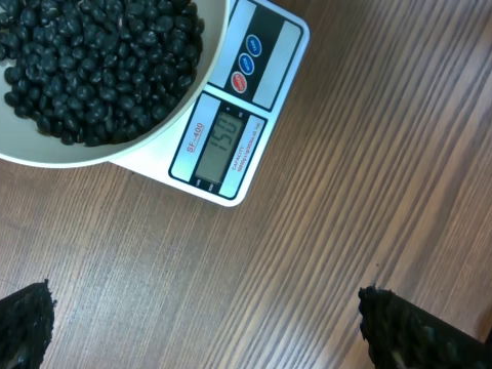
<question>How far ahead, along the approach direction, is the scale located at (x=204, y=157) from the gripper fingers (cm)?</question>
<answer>16 cm</answer>
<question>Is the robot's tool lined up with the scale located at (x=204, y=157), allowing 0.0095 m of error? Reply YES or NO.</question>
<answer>NO</answer>
